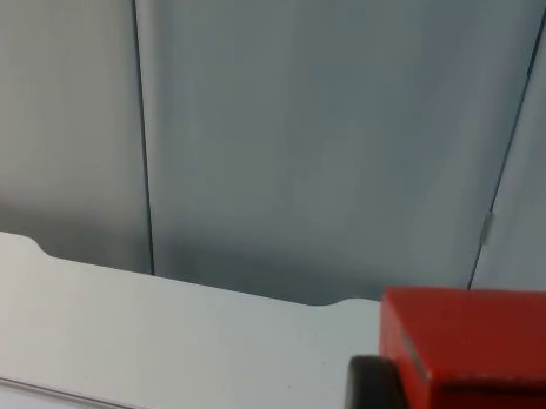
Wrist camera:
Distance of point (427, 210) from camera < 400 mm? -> no
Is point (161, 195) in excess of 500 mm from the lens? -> yes
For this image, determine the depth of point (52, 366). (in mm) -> Looks like 740 mm.
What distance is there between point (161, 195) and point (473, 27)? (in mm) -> Just about 417 mm.
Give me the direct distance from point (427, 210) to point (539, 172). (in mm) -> 125 mm
